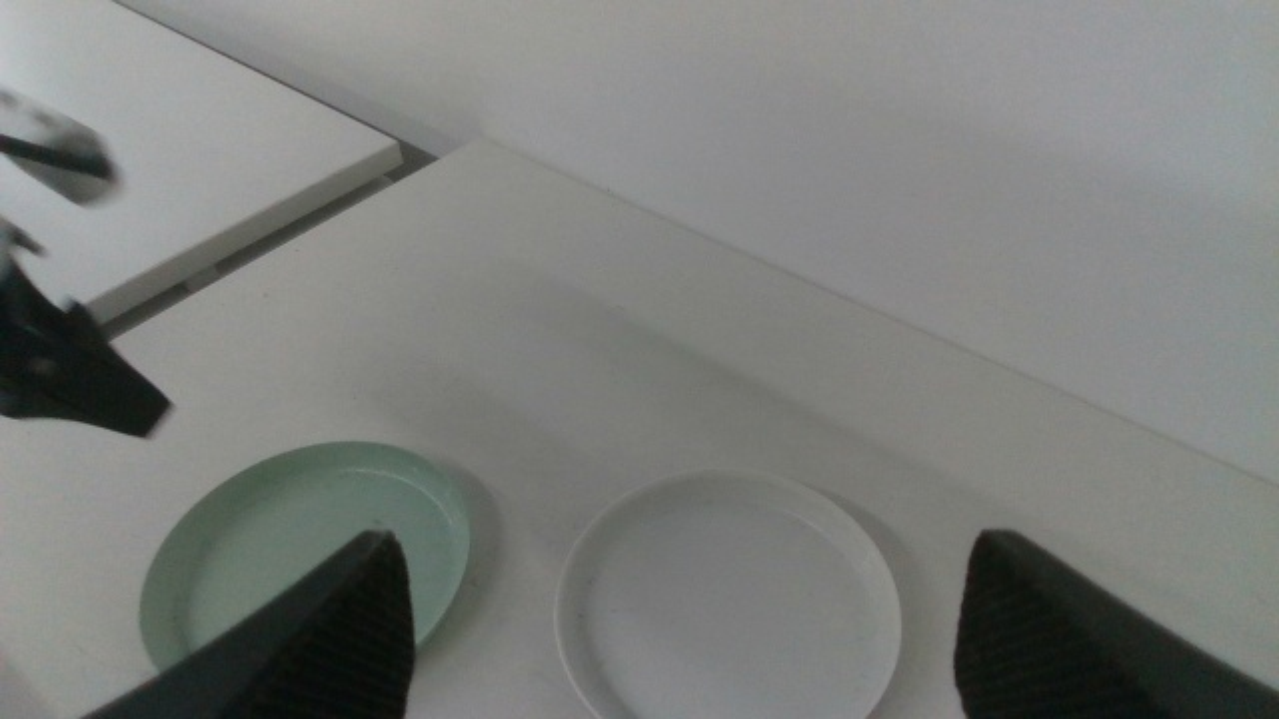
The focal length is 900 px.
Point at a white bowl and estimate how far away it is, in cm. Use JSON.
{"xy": [728, 598], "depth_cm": 52.6}
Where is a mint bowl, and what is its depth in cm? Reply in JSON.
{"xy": [300, 550], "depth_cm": 55.9}
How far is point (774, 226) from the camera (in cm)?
72.2
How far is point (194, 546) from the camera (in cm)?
55.7
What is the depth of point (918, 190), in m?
0.61
